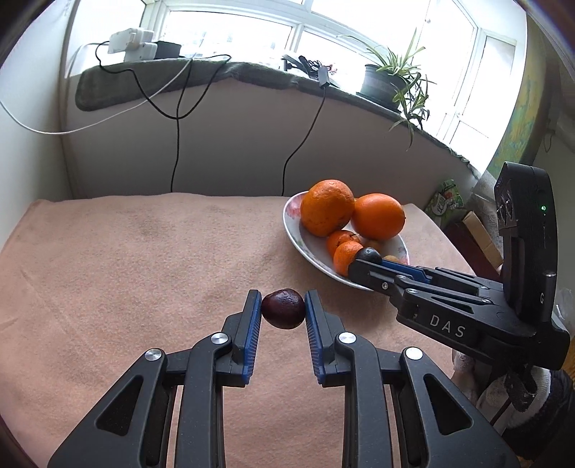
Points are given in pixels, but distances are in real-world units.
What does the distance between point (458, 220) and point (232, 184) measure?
887 mm

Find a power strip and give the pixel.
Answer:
[131, 43]

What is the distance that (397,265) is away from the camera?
16.8 cm

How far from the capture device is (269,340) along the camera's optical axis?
0.580 ft

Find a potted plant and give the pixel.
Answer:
(392,79)

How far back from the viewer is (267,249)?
0.833 ft

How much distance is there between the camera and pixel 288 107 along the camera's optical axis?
1.234 feet

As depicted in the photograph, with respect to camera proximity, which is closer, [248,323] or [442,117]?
[248,323]

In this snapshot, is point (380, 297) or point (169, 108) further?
point (169, 108)

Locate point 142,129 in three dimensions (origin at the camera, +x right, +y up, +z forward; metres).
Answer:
(-0.257, 0.200, 0.305)

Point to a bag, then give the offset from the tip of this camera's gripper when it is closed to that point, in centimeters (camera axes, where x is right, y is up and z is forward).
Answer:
[446, 198], offset (66.5, 20.2, 58.4)

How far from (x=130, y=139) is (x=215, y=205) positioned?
0.778 ft

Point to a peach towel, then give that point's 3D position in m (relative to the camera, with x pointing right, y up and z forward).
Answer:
[126,259], at (-0.164, -0.021, 0.188)

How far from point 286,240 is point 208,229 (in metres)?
0.10

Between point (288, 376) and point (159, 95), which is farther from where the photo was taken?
point (159, 95)

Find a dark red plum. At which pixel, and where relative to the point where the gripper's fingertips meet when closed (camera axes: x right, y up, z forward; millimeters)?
(283,309), offset (0, -1, -20)

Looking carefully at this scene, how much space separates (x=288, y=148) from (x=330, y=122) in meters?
0.11

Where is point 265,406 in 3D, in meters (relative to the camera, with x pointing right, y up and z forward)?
(-0.013, -0.124, 0.130)

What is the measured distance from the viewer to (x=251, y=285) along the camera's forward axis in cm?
21.4

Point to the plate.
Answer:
(312, 248)

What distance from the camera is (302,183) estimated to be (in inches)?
20.07

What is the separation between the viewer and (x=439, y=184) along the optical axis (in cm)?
72.5

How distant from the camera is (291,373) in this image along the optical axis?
157 millimetres
